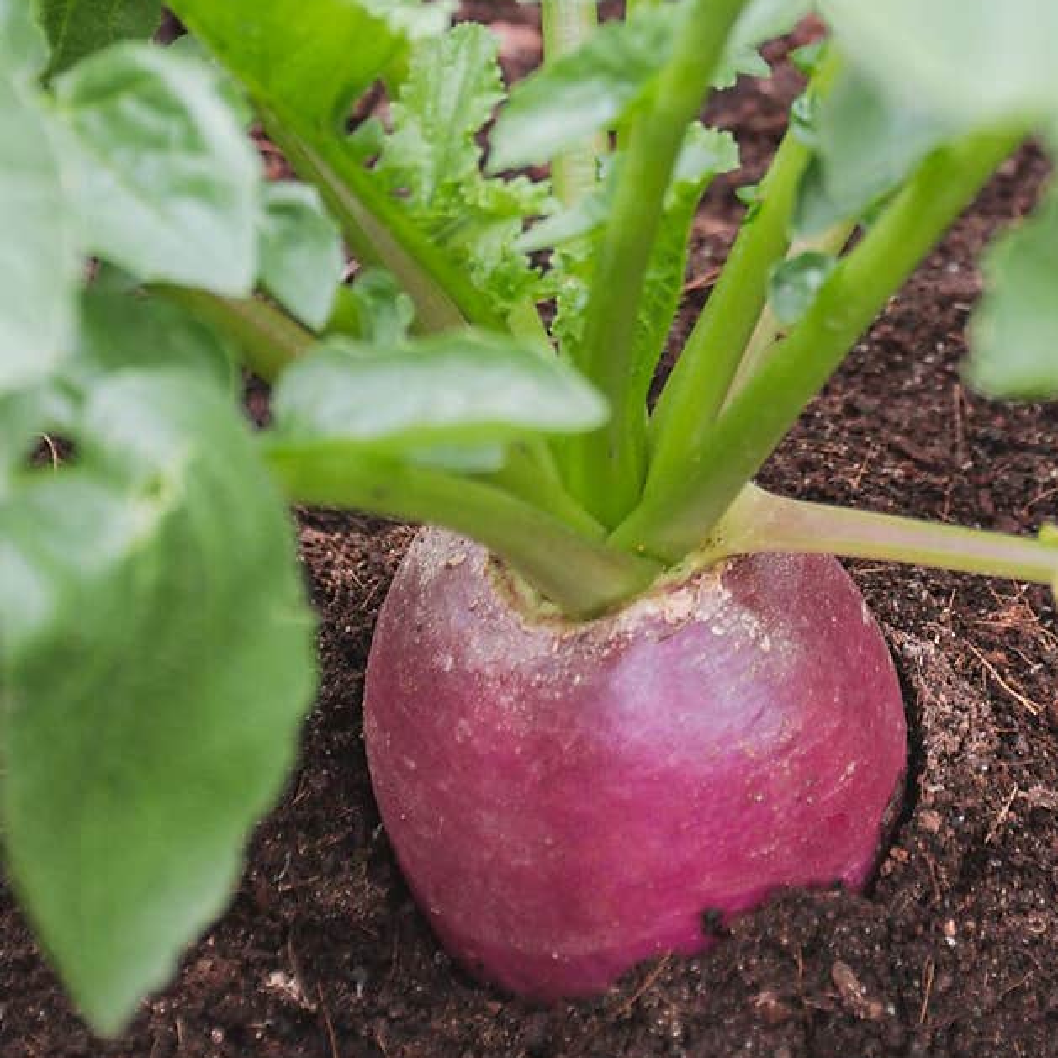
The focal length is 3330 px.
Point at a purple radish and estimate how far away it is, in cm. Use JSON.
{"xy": [623, 759], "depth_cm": 47.7}
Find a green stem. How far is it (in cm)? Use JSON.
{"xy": [1006, 550], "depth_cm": 43.8}
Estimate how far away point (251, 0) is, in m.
0.406
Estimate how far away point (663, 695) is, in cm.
47.8
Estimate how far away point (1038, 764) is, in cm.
53.3
